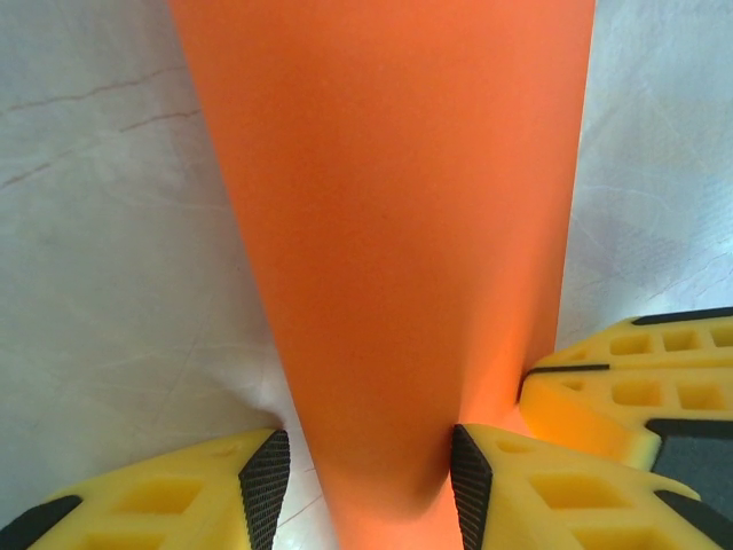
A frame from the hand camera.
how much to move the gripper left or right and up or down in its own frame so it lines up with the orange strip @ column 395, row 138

Move 0.5 cm right and 6.0 cm up.

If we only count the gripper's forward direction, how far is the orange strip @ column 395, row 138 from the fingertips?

I'd say 1.0 cm.

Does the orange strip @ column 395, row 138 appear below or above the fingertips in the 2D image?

In the 2D image, the orange strip @ column 395, row 138 is above the fingertips.

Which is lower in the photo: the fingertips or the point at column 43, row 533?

In the photo, the point at column 43, row 533 appears lower than the fingertips.

